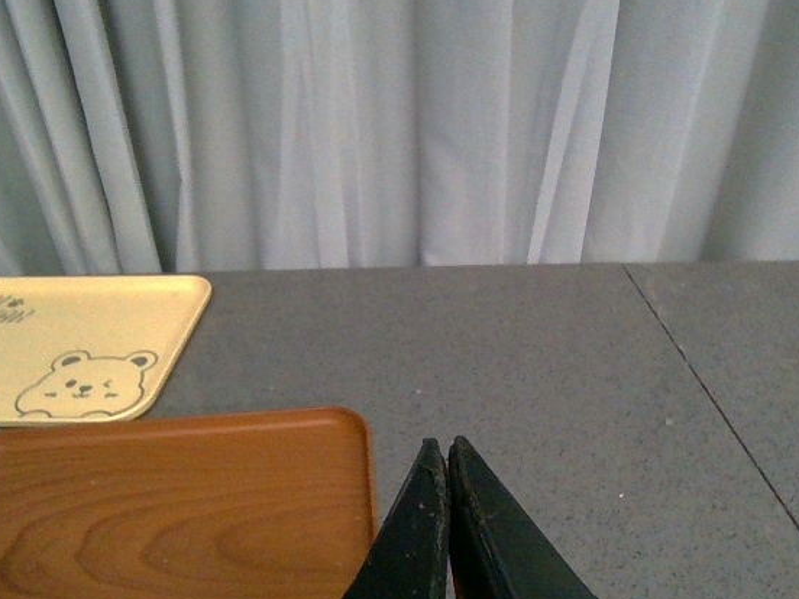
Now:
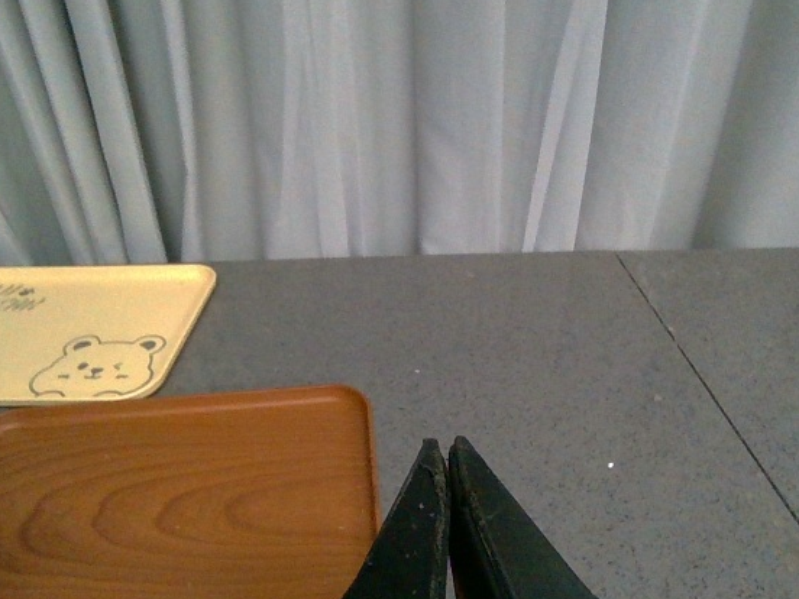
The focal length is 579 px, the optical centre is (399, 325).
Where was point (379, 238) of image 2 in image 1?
[380, 248]
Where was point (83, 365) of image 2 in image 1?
[71, 382]
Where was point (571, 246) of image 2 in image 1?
[577, 258]
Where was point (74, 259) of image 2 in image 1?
[66, 269]
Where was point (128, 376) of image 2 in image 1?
[117, 395]
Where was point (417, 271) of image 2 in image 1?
[419, 283]
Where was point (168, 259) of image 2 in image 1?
[163, 270]
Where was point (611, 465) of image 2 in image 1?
[622, 495]
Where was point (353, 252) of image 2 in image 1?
[353, 263]
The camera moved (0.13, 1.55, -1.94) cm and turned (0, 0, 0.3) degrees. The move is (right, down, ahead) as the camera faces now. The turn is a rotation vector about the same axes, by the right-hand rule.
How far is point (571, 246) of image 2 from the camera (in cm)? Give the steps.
Match in image 1: (577, 258)
Lens distortion: small
Without the rotation = (577, 258) rotated by (0, 0, -0.3) degrees = (577, 257)
Shift in y = 257 - 246 = 11 px
Pixels from centre = 257 - 325 = -68 px
Depth = (focal length * move down - pixels from centre * move ahead) / shift = (579 * 1.55 - (-68) * (-1.94)) / 11 = (897.45 - 131.92) / 11 = 765.53 / 11 = 69.6 cm
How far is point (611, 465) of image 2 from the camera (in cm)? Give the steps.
Match in image 1: (622, 495)
Lens distortion: small
Without the rotation = (622, 495) rotated by (0, 0, -0.3) degrees = (623, 494)
Shift in y = 494 - 465 = 29 px
Pixels from centre = 494 - 325 = 169 px
Depth = (focal length * move down - pixels from centre * move ahead) / shift = (579 * 1.55 - 169 * (-1.94)) / 29 = (897.45 - (-327.86)) / 29 = 1225.31 / 29 = 42.3 cm
